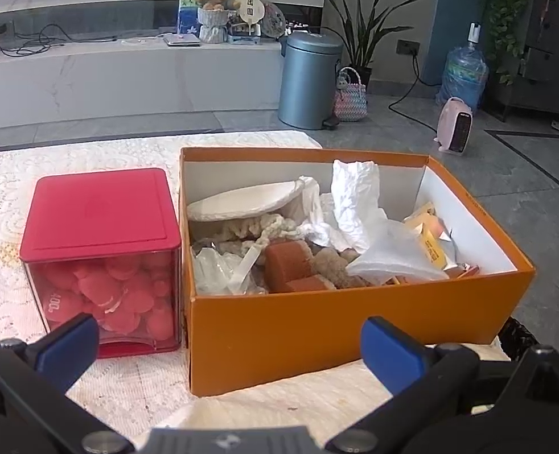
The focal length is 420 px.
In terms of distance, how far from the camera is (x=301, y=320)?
27.3 centimetres

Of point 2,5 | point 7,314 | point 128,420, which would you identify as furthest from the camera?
point 2,5

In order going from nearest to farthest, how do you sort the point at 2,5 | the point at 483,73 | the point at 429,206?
1. the point at 429,206
2. the point at 2,5
3. the point at 483,73

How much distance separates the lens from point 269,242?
1.200 ft

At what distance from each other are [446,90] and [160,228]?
247.4cm

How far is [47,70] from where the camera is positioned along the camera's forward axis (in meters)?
1.444

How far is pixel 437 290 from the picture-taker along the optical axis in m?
0.286

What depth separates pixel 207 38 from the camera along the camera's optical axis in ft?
5.681

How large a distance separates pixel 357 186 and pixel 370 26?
5.796 feet

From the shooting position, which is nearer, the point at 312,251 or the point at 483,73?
the point at 312,251

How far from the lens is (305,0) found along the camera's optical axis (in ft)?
6.261

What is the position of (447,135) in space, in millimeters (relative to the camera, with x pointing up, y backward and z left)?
(404, -1803, -767)

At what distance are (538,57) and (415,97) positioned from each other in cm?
93.4

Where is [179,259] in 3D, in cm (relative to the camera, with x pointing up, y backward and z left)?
(-2.2, -28.5, 6.8)

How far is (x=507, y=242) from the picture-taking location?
0.352m

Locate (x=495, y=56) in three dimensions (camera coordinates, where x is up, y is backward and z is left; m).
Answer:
(1.051, -2.307, -1.394)

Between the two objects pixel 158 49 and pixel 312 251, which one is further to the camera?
pixel 158 49

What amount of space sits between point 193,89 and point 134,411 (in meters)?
1.638

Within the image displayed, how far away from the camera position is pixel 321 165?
442mm

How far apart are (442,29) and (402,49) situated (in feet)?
1.026

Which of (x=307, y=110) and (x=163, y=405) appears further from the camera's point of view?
(x=307, y=110)

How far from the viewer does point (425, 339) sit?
1.050 feet

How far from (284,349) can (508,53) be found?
2699 millimetres
